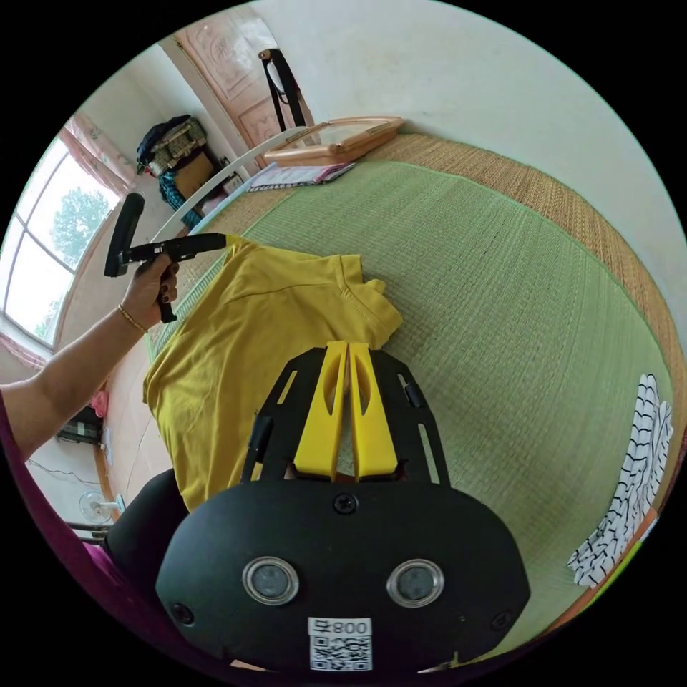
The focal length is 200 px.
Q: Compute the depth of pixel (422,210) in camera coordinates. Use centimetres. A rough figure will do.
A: 28 centimetres
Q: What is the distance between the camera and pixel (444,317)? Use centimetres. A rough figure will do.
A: 22 centimetres
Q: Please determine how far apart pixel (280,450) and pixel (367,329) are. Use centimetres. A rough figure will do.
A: 18 centimetres
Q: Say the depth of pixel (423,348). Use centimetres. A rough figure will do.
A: 22 centimetres
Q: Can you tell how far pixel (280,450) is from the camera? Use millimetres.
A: 62 millimetres
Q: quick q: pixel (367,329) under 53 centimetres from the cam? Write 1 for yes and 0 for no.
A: 1
